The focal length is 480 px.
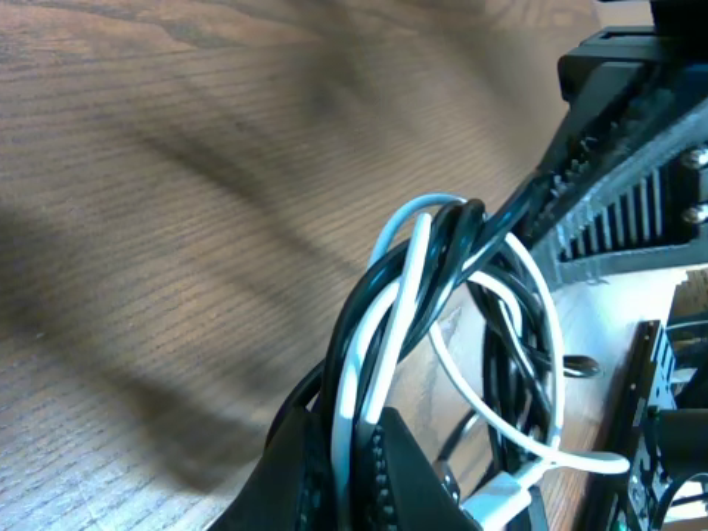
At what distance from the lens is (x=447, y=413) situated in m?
0.282

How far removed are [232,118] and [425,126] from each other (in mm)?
163

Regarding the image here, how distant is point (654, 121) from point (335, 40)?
0.641 ft

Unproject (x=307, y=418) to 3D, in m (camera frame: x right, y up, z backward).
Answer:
(-0.008, -0.027, -0.085)

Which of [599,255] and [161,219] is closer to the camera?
[599,255]

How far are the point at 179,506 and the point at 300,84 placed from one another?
7.88 inches

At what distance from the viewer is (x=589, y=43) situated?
17.8cm

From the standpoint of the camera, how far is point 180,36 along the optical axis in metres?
0.201

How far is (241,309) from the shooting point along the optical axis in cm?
19.5

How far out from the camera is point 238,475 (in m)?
0.179

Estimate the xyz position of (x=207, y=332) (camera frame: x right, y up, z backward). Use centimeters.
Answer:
(-5.6, -2.6, -18.2)

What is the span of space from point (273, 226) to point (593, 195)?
13.1 centimetres

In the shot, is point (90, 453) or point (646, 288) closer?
point (90, 453)

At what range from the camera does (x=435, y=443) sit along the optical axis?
0.268 metres

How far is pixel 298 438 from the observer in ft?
0.255

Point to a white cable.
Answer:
(410, 280)

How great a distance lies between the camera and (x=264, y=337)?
0.201 metres
